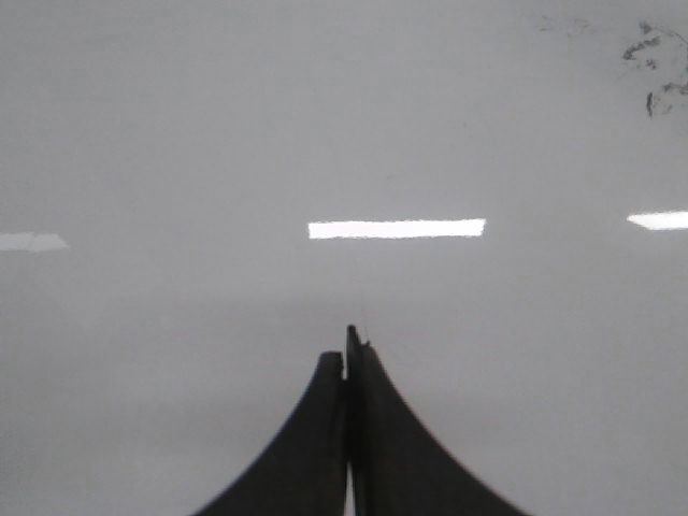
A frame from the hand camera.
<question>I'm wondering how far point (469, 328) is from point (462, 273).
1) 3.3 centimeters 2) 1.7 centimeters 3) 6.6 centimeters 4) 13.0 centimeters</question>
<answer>1</answer>
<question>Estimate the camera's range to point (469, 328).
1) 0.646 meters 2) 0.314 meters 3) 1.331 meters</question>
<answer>2</answer>
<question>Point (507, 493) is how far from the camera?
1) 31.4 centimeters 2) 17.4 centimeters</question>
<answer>1</answer>
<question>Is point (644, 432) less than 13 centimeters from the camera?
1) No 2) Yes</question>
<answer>1</answer>
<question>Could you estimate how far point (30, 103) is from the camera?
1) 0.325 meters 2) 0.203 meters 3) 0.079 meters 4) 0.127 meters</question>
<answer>1</answer>
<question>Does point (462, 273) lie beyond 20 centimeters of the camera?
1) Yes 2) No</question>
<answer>1</answer>
